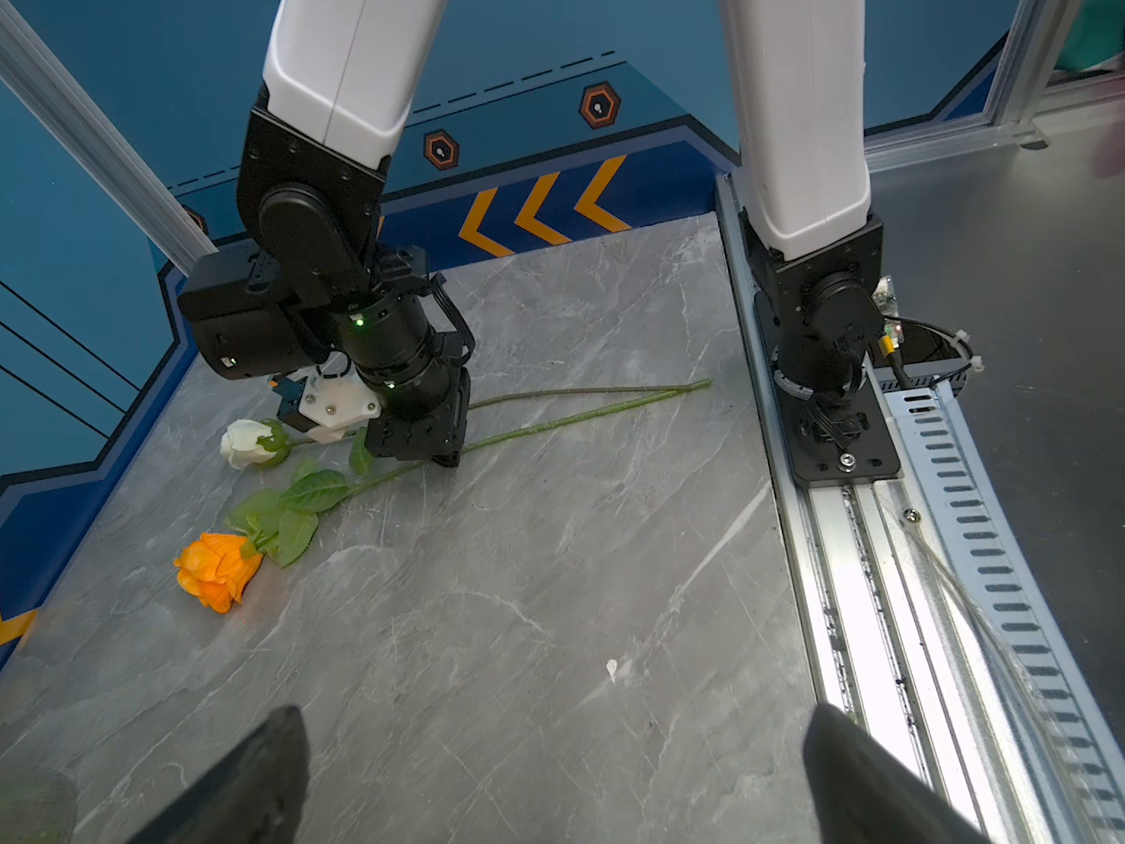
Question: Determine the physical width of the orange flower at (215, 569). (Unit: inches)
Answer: 2.4 inches

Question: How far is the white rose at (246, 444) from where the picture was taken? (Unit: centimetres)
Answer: 51.3 centimetres

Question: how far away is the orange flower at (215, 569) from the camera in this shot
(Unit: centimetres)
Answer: 44.1 centimetres

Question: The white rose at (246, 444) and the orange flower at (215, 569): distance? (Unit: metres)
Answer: 0.125 metres

